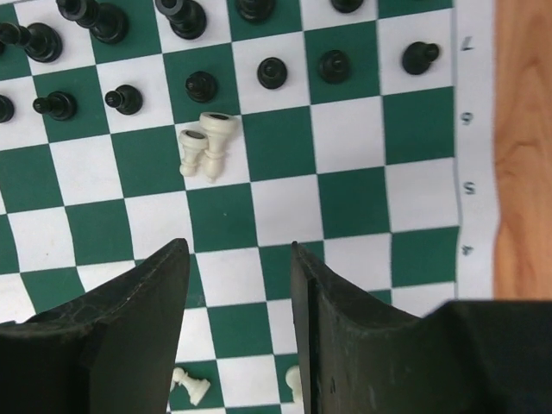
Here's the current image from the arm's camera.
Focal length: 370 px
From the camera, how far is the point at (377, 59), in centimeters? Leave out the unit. 19.2
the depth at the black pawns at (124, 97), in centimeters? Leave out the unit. 18.2
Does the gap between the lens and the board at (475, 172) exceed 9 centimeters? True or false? true
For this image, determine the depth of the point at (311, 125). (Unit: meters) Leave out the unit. 0.199
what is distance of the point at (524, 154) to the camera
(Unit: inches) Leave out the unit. 8.0
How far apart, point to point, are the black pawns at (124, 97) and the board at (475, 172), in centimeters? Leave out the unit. 18.9
